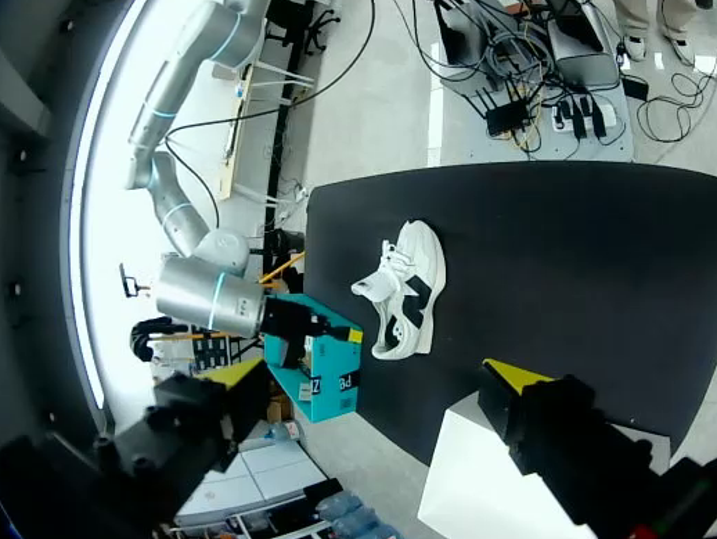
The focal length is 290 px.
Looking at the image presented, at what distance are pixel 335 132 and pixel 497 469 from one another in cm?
259.5

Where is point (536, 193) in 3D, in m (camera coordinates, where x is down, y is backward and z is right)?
(-0.125, -0.405, 0.292)

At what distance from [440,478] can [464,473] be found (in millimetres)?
58

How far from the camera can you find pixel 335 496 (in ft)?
7.300

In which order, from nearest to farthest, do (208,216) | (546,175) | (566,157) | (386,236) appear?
1. (546,175)
2. (386,236)
3. (566,157)
4. (208,216)

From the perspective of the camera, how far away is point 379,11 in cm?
181.8

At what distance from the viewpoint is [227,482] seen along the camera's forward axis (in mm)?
2266

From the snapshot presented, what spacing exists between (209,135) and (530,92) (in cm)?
332.0

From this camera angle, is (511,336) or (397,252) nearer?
(511,336)

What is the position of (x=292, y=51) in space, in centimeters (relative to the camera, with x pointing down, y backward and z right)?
(-300.2, -315.2, -95.1)

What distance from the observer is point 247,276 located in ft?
11.430

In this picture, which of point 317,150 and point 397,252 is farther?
point 317,150

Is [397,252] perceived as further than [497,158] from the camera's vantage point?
No

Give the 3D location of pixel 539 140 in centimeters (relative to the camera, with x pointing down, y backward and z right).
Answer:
(-50.7, -90.8, 70.9)

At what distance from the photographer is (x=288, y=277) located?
9.679 ft

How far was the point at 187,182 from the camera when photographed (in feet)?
9.351

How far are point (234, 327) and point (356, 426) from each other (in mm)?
2155

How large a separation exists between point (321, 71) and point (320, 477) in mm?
4473

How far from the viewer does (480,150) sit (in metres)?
1.197

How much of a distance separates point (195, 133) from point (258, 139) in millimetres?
835

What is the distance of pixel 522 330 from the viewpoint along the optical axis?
0.433 m

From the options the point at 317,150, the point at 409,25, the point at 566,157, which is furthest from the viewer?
the point at 317,150

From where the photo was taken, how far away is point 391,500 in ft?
6.056
